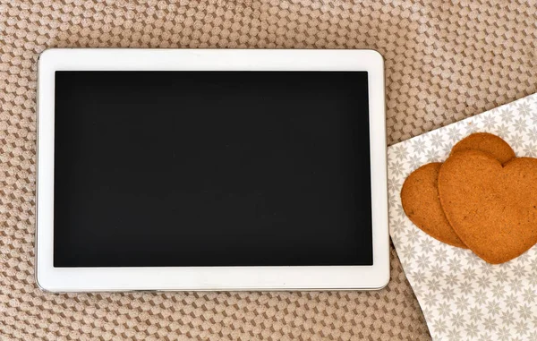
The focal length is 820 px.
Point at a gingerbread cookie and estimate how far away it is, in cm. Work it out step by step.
Location: (428, 188)
Edge pixels: (413, 223), (491, 134)
Span in the image = √((491 - 413)² + (223 - 134)²) = 118 px
Real span ≈ 8.3 cm
Distance = focal length · real span / span in the image = 820 · 8.3 / 118 = 57.7 cm
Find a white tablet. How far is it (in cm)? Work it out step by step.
Location: (210, 170)
Edge pixels: (38, 167), (385, 173)
Span in the image = √((385 - 38)² + (173 - 167)²) = 347 px
Real span ≈ 23.8 cm
Distance = focal length · real span / span in the image = 820 · 23.8 / 347 = 56.2 cm
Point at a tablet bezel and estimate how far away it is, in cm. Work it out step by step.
Location: (209, 274)
Edge pixels: (38, 166), (384, 177)
Span in the image = √((384 - 38)² + (177 - 166)²) = 346 px
Real span ≈ 23.9 cm
Distance = focal length · real span / span in the image = 820 · 23.9 / 346 = 56.6 cm
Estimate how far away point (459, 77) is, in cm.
59.8
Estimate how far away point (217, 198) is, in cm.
56.2
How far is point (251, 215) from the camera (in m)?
0.561
